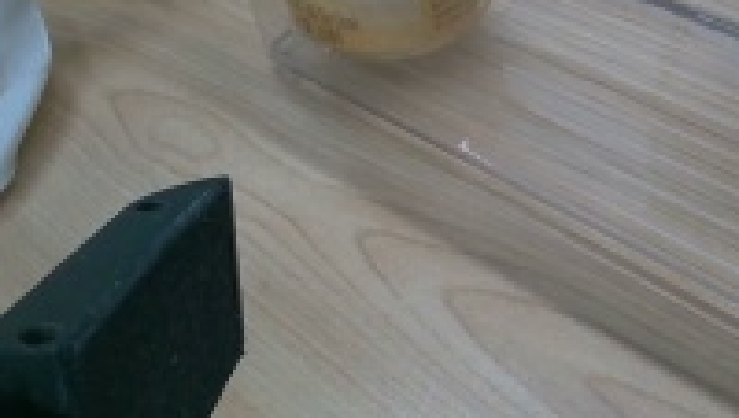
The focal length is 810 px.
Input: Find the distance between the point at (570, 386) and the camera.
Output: approx. 172 mm
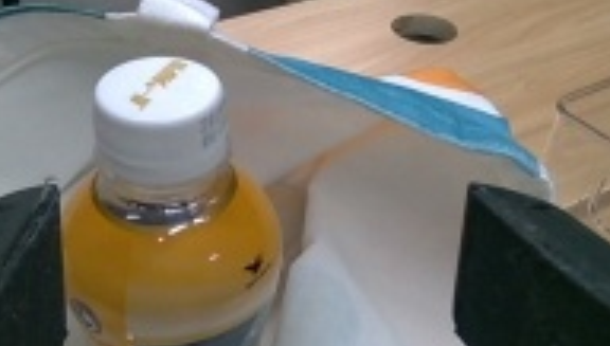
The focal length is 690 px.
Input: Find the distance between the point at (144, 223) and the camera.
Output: approx. 157 mm
